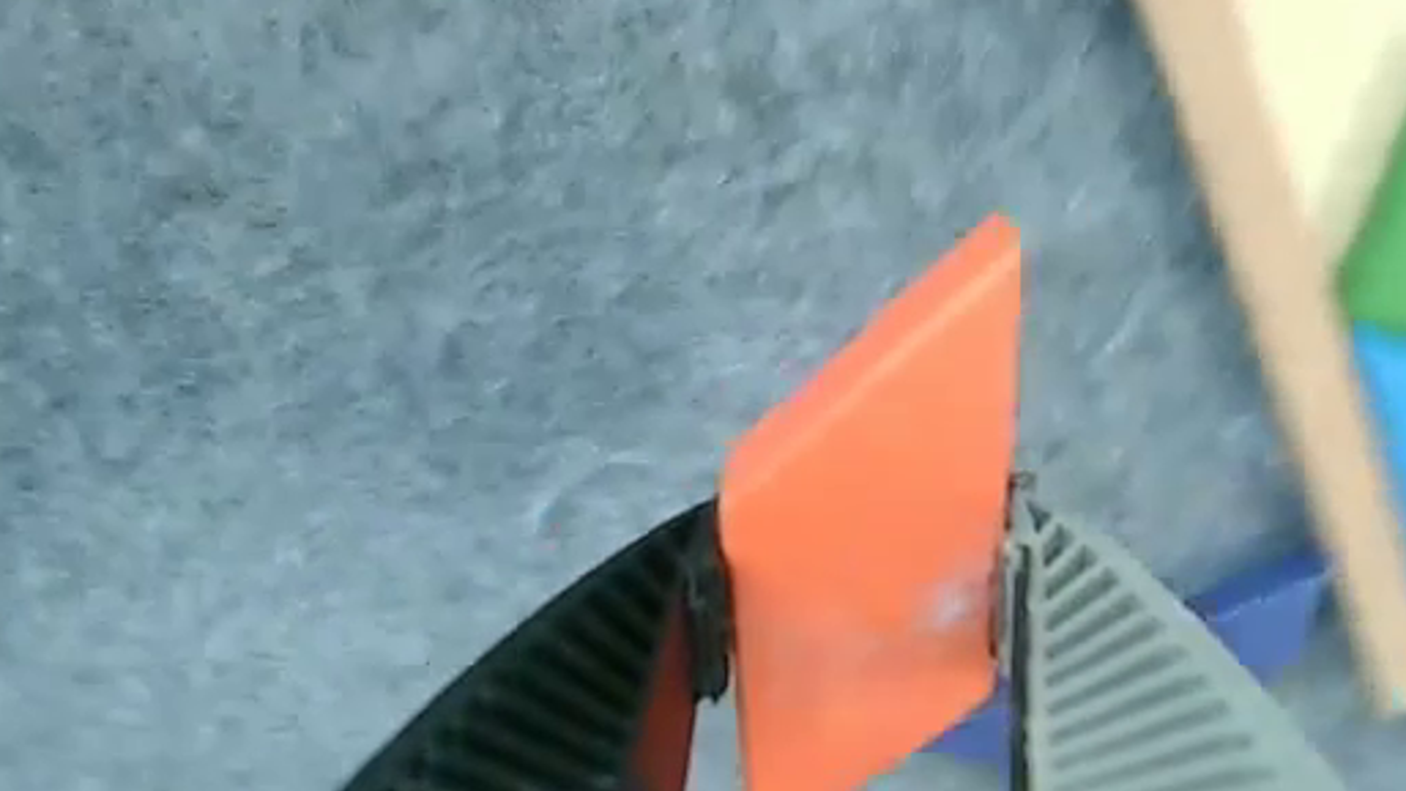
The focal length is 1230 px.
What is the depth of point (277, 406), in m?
0.182
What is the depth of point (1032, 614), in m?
0.107
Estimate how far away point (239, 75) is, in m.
0.165
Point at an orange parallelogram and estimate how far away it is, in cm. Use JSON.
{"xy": [863, 496], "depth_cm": 12.1}
